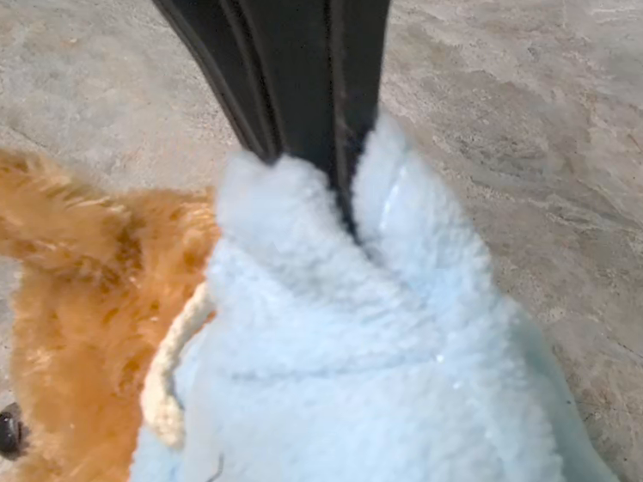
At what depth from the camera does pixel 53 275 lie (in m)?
0.163

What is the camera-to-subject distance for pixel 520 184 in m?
0.362

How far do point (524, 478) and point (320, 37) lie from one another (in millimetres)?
58

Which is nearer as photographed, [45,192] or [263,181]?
[263,181]

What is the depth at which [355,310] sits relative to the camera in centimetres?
7.6

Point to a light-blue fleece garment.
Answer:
[368, 454]

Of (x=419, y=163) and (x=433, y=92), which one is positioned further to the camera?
(x=433, y=92)

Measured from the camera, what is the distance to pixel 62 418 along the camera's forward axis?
0.158m

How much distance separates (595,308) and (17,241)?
0.264 metres

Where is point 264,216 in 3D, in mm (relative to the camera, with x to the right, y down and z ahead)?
(-7, -3, 81)

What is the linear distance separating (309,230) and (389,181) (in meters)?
0.012

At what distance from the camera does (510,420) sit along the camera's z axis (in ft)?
0.220

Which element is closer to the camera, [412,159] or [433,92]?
[412,159]

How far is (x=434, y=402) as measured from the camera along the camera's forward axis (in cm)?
6.9

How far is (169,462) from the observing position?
118 mm

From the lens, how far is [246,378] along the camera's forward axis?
0.272 feet

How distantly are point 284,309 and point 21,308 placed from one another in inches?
4.47

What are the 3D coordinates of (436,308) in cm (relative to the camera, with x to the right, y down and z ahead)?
(1.5, 0.8, 7.4)
